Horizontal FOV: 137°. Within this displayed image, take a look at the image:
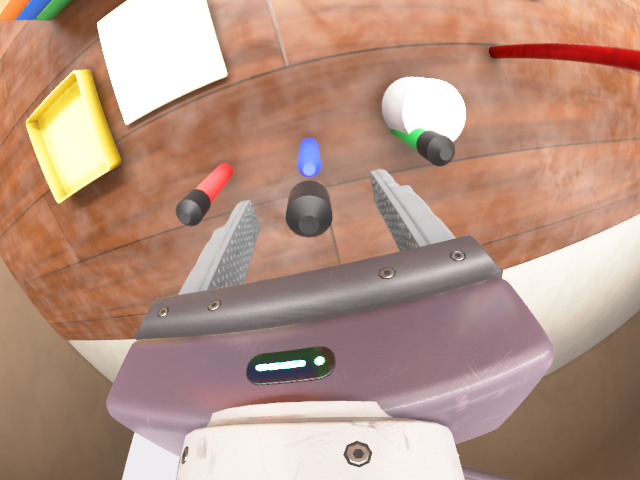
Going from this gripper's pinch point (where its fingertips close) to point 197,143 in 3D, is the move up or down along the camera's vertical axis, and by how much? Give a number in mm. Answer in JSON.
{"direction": "up", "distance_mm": 81}

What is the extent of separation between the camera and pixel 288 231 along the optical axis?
33.2 cm

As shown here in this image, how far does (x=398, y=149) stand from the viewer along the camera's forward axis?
28.0 cm

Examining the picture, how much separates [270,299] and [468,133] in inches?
12.16

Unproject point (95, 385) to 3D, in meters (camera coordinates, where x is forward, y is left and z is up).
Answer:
(2.110, 2.749, -1.782)

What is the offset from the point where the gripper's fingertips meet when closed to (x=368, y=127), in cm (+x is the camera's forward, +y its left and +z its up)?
(8.3, -5.7, 9.3)

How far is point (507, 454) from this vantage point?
88.05 inches

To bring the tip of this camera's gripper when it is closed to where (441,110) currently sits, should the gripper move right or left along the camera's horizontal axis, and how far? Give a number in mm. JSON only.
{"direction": "right", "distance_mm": 112}

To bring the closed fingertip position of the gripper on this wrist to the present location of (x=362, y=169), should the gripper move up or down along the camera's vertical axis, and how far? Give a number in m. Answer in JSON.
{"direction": "up", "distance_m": 0.052}

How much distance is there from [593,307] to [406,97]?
3.951 meters

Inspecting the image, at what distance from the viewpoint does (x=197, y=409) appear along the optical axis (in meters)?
0.044

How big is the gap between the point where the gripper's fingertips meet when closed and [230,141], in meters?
0.149

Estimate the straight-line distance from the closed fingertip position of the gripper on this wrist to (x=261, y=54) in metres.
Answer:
0.172

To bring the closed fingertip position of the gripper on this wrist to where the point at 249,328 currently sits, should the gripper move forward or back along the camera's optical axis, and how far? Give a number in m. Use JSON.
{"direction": "back", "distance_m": 0.120}

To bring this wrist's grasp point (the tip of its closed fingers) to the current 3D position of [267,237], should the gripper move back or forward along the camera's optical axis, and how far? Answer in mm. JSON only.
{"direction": "forward", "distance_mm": 151}

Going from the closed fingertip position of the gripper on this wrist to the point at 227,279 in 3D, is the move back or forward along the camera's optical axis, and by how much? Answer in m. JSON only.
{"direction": "back", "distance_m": 0.062}

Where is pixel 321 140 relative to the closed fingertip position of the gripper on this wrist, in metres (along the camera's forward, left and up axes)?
(0.090, -0.007, 0.079)

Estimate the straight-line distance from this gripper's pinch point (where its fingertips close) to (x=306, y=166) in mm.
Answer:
36

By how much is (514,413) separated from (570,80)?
460.4cm

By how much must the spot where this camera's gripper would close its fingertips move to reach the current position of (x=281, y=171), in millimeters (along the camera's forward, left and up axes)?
(106, 38, 49)
